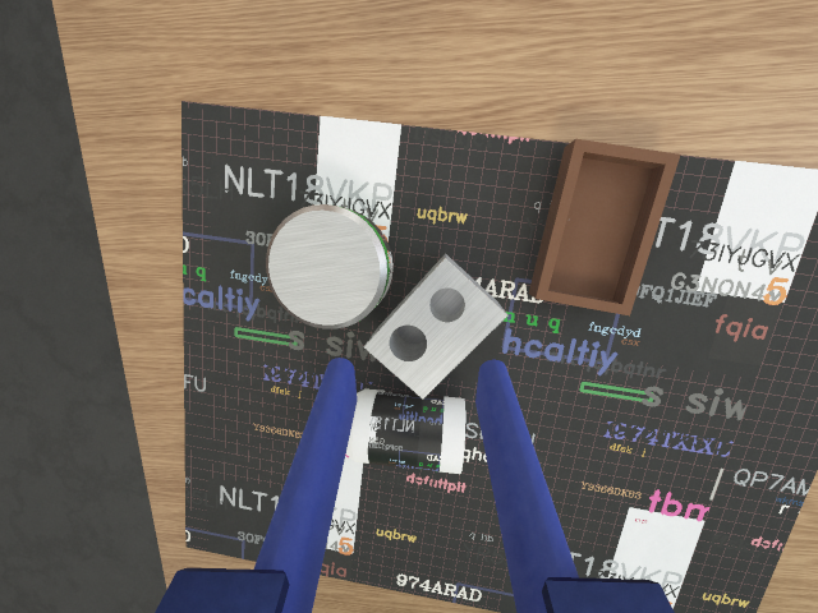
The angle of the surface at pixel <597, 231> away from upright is 90°.
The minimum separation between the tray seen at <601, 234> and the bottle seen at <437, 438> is 9 cm.
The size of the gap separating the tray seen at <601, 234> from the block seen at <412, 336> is 2 cm.
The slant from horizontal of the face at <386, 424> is 35°.
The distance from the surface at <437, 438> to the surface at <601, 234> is 18 cm.
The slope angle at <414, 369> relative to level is 0°.
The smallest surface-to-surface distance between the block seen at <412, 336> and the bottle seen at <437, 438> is 1 cm.
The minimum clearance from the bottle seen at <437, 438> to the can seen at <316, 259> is 5 cm.
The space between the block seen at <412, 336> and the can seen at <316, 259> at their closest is 1 cm.
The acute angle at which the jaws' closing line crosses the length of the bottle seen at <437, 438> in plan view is 3°.
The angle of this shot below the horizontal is 77°.
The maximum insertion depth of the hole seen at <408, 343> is 4 cm.
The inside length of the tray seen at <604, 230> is 9 cm.
